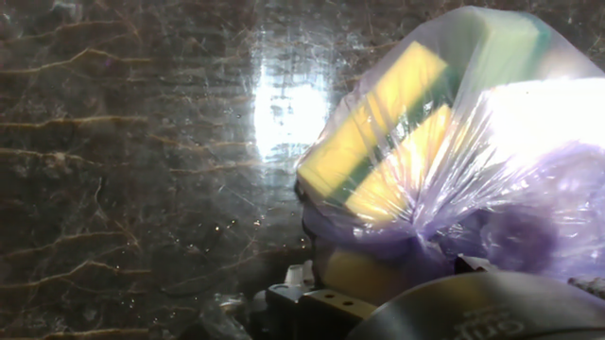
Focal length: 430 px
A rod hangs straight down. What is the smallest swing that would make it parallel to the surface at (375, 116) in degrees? 66
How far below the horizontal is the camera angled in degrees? 87
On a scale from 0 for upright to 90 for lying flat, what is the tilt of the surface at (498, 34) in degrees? 53
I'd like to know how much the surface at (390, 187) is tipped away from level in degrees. 23
